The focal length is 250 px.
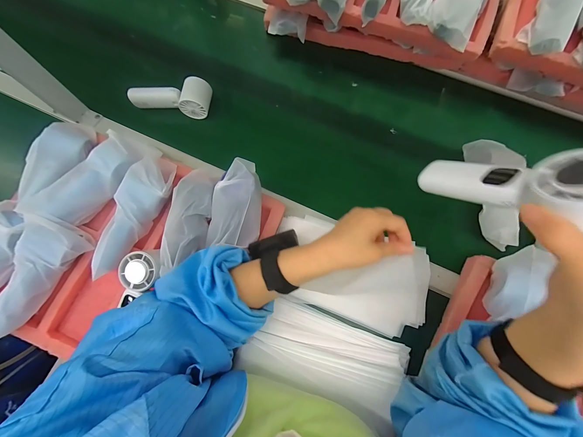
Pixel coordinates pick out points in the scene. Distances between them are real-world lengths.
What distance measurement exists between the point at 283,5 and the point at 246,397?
657 millimetres

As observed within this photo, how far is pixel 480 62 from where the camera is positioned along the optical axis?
502 mm

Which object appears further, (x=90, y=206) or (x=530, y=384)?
(x=90, y=206)

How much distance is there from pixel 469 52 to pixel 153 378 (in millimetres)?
667

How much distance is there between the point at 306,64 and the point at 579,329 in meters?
0.61

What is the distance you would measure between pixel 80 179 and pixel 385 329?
1.735ft

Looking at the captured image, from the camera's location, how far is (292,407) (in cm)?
27.5

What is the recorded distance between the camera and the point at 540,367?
0.22 metres

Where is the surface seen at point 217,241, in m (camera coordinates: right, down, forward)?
(-0.110, 0.035, 0.379)

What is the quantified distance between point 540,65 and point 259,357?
0.68m

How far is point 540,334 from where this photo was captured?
0.22m

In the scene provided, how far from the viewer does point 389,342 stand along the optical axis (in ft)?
1.23

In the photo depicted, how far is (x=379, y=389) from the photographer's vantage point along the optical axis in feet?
1.13

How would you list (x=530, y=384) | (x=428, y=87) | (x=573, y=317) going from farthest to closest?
(x=428, y=87)
(x=530, y=384)
(x=573, y=317)

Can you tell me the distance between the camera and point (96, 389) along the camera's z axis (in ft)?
0.58

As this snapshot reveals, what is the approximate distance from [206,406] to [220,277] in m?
0.12

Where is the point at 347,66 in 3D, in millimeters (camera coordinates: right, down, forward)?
(129, -349, 585)

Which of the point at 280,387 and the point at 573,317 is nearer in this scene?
the point at 573,317

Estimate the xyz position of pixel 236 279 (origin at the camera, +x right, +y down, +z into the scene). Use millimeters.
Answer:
(-70, 78, 325)

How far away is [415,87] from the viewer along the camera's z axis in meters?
0.59

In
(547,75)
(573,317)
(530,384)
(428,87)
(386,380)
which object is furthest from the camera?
(428,87)

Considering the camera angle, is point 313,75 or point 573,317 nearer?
point 573,317

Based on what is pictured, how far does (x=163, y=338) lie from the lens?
23.5 cm
